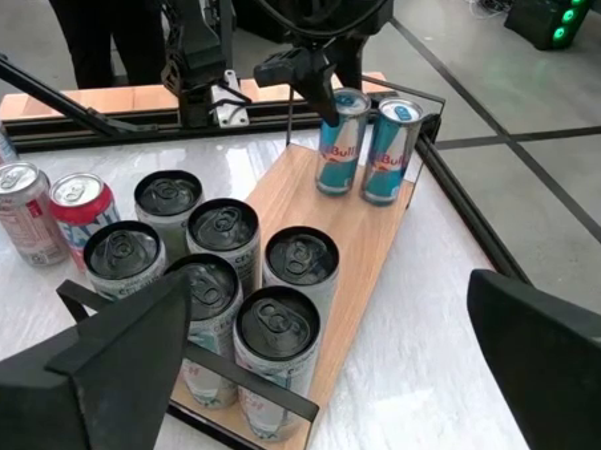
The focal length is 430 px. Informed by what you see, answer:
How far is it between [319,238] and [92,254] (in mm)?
161

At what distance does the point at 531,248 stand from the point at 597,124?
1.26 meters

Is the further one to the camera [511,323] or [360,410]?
[360,410]

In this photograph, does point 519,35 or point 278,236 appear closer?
point 278,236

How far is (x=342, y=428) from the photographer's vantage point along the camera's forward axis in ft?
1.40

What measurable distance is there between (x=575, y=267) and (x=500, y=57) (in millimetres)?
1918

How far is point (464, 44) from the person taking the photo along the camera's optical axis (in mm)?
3149

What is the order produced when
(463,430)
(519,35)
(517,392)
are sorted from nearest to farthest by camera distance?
(517,392) → (463,430) → (519,35)

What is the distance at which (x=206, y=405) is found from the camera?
381mm

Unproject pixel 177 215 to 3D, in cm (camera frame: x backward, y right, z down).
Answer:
(-32.8, -9.4, -0.7)

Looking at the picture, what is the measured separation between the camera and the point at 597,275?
1699 mm

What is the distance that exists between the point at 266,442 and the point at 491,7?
169.24 inches

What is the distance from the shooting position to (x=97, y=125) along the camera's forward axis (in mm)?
662

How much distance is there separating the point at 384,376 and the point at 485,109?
245.8 centimetres

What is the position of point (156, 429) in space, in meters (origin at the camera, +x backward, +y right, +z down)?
(-0.089, -0.030, 0.043)

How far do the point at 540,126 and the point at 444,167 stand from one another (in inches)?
83.14

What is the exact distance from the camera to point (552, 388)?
77 mm

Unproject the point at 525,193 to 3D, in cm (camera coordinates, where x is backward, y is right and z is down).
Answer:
(-202.9, 105.4, -15.0)

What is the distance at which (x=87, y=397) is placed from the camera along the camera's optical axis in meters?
0.06

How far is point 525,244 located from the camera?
70.55 inches

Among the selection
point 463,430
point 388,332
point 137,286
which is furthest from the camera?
point 388,332

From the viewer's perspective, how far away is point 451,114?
97.42 inches

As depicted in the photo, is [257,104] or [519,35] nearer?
[257,104]
